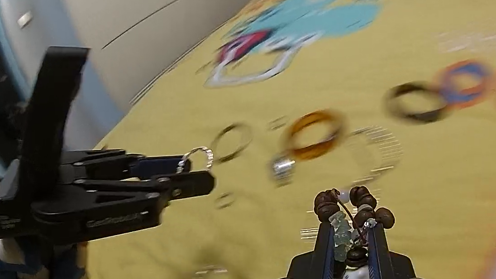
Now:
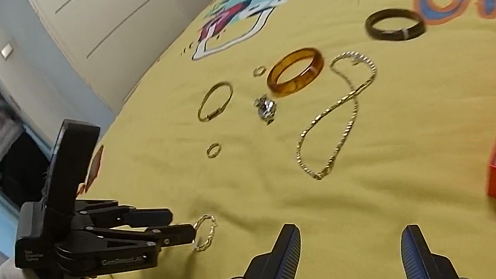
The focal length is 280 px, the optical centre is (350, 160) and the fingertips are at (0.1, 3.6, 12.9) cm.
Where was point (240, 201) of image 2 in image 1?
[248, 262]
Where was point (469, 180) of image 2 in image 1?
out of view
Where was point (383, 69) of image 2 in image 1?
[402, 155]
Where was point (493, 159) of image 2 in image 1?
[491, 269]
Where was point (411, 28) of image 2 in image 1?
[433, 111]
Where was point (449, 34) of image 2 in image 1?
[468, 123]
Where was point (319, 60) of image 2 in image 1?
[339, 129]
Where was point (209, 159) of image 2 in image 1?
[219, 207]
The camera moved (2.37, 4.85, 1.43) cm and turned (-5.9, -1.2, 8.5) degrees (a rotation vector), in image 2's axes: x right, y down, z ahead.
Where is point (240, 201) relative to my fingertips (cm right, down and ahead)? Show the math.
Match in image 1: (248, 262)
Lens distortion: too large to triangulate
Depth by eye: about 24.0 cm
Right of the camera: about -10.1 cm
Down from the camera: about 3.7 cm
From the fingertips = (right, down, depth) - fingertips = (-10.1, 3.7, 24.0) - (0.1, 3.6, 12.9) = (-10.2, 0.1, 11.1) cm
If I closed now, would that point be between the fingertips? no
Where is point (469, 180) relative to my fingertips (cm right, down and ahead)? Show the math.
Match in image 1: out of view, so can't triangulate
Depth by eye: about 18.3 cm
Right of the camera: about 8.3 cm
Down from the camera: about 1.4 cm
From the fingertips = (right, down, depth) - fingertips = (8.3, 1.4, 18.3) - (0.1, 3.6, 12.9) = (8.2, -2.2, 5.4) cm
If I closed now, would that point be between the fingertips? no
